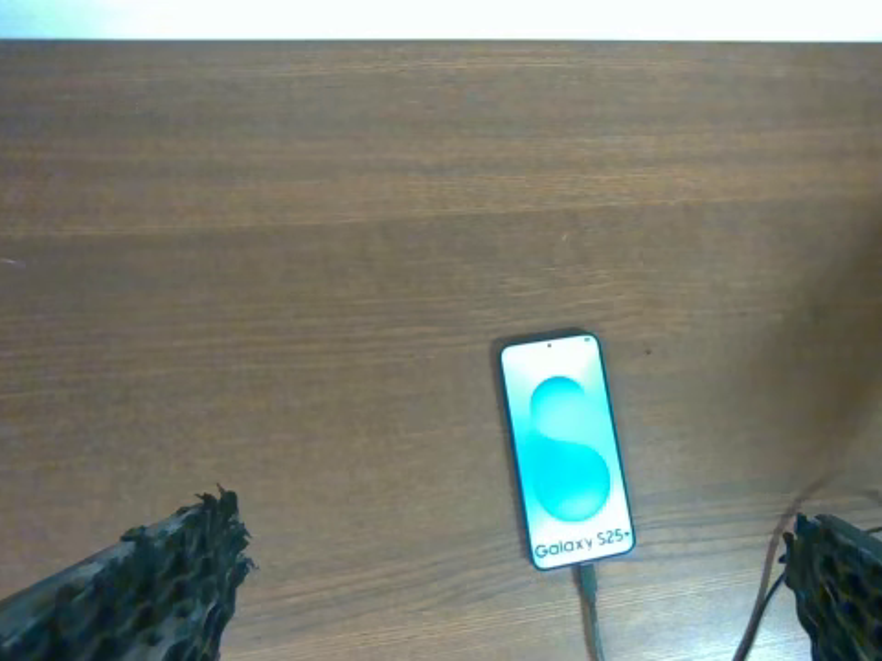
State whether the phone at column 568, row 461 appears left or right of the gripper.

I'm going with right.

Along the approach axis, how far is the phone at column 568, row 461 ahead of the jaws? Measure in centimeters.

Something like 26.8 cm.

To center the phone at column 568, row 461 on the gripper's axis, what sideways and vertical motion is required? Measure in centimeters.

Move the gripper 2.9 cm to the right and 19.6 cm down.

